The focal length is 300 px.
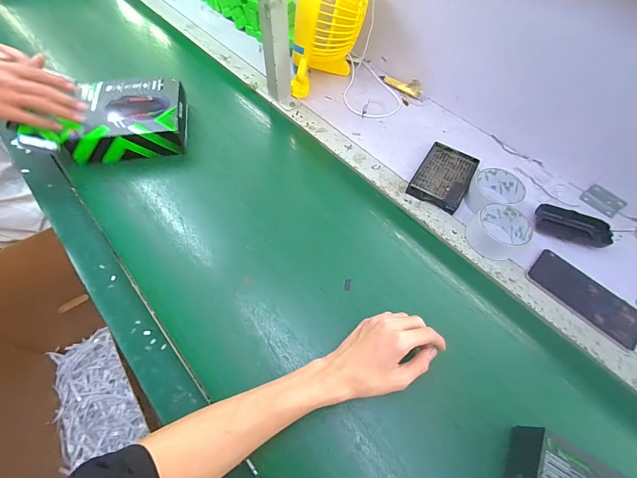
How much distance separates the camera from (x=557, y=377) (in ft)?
1.275

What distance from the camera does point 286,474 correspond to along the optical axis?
33.1cm

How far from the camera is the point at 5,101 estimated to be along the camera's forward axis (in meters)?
0.434

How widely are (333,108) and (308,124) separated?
0.260 feet

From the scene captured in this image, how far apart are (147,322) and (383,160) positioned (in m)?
0.474

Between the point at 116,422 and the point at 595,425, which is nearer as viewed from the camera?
the point at 595,425

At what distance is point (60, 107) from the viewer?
0.470m

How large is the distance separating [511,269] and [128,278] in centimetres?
57.1

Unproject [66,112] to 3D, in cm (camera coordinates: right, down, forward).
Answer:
(-40.2, -20.2, 47.6)

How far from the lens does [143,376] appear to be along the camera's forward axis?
363mm

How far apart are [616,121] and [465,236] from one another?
1.245 feet

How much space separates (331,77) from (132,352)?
2.191ft

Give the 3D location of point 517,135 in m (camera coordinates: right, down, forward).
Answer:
(0.448, -0.232, 0.671)

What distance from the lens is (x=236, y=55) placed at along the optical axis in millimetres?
721

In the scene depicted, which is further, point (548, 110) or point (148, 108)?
point (548, 110)

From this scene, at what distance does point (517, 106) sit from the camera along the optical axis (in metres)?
0.679

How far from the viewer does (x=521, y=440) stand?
0.326 metres

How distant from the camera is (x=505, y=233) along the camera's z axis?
0.496 metres

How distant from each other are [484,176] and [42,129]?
74.3 centimetres

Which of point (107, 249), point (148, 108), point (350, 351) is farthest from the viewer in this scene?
point (148, 108)

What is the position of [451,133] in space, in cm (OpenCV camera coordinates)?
(27.9, -22.2, 62.6)

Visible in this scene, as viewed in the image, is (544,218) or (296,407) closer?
(296,407)

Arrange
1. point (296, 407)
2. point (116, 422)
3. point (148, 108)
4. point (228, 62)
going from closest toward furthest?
point (296, 407) < point (148, 108) < point (228, 62) < point (116, 422)
